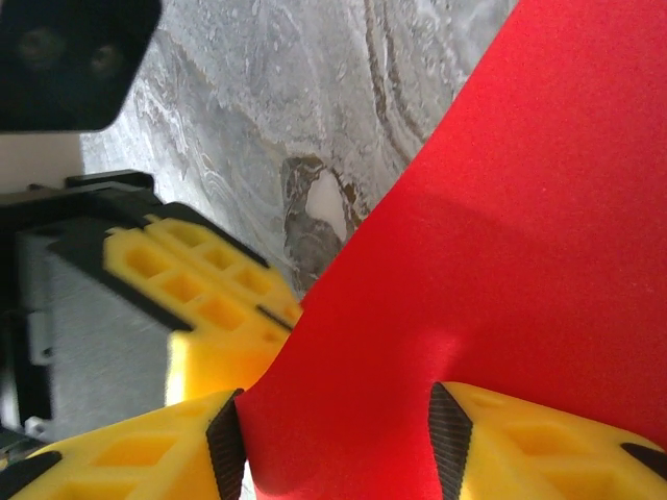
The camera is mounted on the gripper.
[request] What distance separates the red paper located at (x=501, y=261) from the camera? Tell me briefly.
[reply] The red paper located at (x=501, y=261) appears at a camera distance of 3.1 in.
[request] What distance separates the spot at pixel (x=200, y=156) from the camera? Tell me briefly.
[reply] The spot at pixel (x=200, y=156) appears at a camera distance of 7.9 in.
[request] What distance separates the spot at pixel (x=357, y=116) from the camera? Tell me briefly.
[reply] The spot at pixel (x=357, y=116) appears at a camera distance of 4.2 in.
